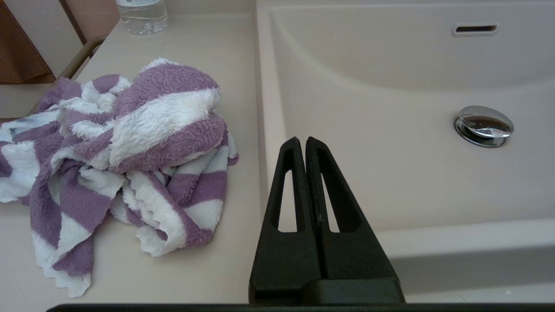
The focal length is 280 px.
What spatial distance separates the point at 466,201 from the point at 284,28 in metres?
0.31

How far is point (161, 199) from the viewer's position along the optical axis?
188 millimetres

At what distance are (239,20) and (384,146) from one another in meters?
0.32

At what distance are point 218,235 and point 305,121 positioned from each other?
200 mm

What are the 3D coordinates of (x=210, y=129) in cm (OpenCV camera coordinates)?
(-4.9, -2.2, 20.2)

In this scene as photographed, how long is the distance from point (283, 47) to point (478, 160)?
29.0 centimetres

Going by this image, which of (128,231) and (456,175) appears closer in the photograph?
(128,231)

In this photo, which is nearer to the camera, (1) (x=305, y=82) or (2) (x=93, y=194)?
(2) (x=93, y=194)

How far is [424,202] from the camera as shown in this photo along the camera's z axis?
308mm

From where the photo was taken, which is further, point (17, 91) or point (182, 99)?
point (17, 91)

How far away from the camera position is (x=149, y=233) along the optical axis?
196mm

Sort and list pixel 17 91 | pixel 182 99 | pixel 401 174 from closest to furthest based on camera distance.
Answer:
pixel 182 99, pixel 401 174, pixel 17 91

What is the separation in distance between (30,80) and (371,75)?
63.3 cm

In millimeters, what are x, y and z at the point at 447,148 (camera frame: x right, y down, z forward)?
(220, -15, 363)

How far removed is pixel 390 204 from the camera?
0.998 feet

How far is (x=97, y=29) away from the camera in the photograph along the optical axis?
1.649 feet

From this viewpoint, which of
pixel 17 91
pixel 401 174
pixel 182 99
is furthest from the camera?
pixel 17 91

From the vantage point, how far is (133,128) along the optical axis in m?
0.18

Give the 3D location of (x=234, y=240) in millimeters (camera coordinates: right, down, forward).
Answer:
(-31, 58, 203)

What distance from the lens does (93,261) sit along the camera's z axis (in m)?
0.19

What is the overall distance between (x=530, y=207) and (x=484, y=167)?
0.204 ft

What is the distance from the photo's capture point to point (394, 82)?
1.443 feet

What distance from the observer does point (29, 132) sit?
0.25 metres
